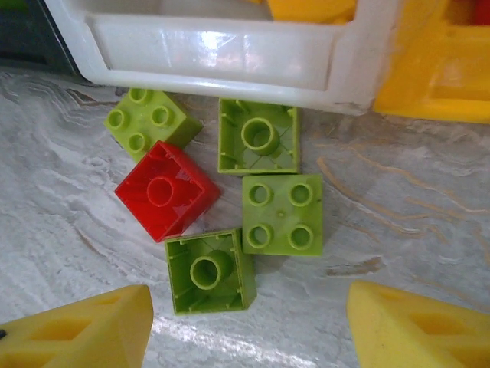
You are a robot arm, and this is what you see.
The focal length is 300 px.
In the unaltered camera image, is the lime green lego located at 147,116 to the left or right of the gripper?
Left.
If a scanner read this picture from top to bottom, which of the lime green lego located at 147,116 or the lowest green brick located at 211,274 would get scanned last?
The lowest green brick.
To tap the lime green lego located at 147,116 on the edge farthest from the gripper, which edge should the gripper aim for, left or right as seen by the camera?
Left.
